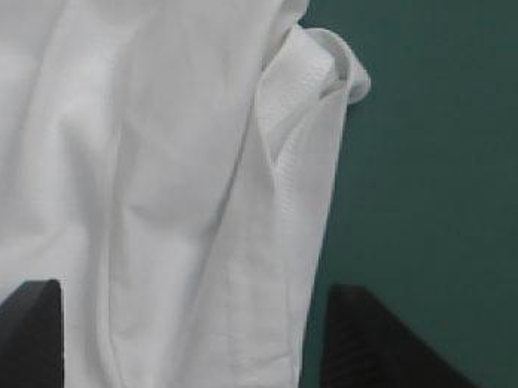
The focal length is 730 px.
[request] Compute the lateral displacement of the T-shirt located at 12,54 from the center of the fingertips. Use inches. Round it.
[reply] 3in left.
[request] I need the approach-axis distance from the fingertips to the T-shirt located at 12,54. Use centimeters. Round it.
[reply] 21cm.
